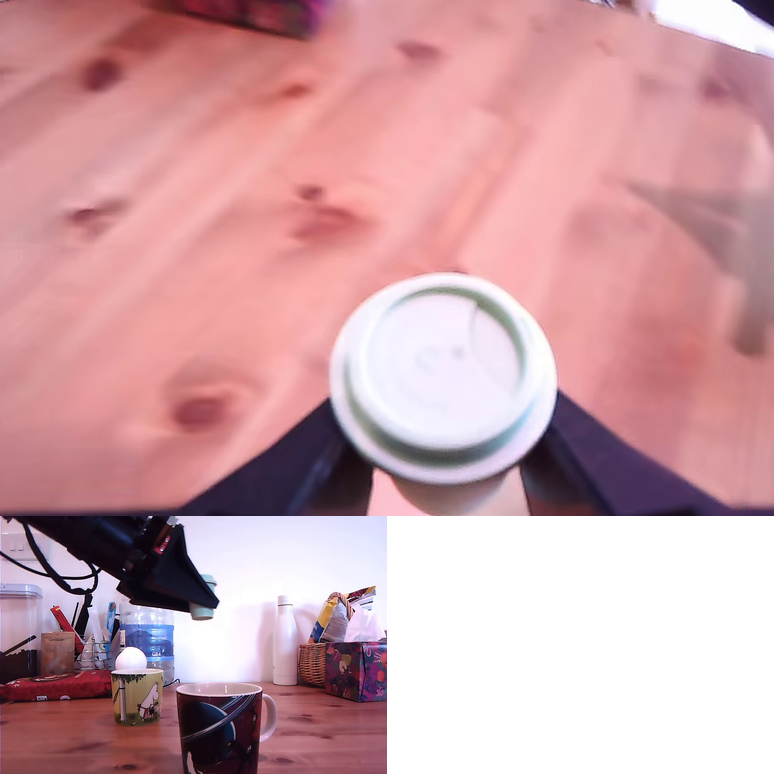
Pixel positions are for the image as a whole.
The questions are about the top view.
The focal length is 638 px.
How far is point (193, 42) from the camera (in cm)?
49.0
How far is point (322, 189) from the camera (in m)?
0.393
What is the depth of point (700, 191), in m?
0.415
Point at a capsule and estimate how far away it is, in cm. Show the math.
Pixel: (442, 379)
Edge pixels: (356, 308), (527, 452)
Span in pixels = √((527 − 356)² + (452 − 308)²) = 224 px
Actual span ≈ 3.2 cm
Distance = focal length × actual span ÷ span in pixels = 638 × 3.2 ÷ 224 = 9.1 cm
